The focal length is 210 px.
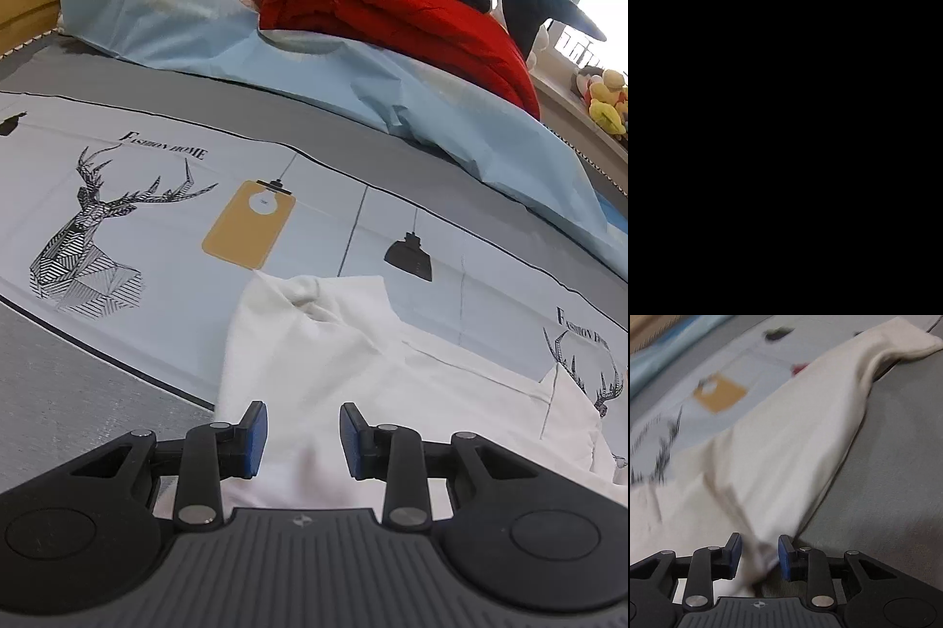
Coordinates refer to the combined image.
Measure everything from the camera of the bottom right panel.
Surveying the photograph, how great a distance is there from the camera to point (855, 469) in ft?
0.602

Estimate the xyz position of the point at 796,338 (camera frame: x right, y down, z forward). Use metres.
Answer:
(0.025, -0.231, 0.321)

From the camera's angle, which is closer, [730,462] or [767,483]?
[767,483]

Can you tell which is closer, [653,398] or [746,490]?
[746,490]

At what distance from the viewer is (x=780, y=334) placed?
0.344 m

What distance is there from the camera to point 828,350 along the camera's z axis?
0.280 meters

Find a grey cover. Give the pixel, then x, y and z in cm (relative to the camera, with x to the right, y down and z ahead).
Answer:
(905, 468), at (10.6, -0.4, 16.9)

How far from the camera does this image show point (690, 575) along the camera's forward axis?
0.216ft

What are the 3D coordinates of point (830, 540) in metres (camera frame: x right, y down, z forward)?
(0.035, 0.053, 0.161)

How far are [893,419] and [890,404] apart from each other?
2.2cm

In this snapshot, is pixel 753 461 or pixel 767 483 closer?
pixel 767 483

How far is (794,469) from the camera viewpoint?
7.31 inches

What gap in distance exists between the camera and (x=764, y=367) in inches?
11.79

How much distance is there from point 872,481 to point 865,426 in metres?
0.059

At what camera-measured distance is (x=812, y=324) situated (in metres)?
0.336

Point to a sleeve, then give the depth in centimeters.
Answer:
[805, 426], 21.7 centimeters

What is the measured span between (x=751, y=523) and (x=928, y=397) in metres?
0.233

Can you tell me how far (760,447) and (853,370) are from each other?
0.446 feet

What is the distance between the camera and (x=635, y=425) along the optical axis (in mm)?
360
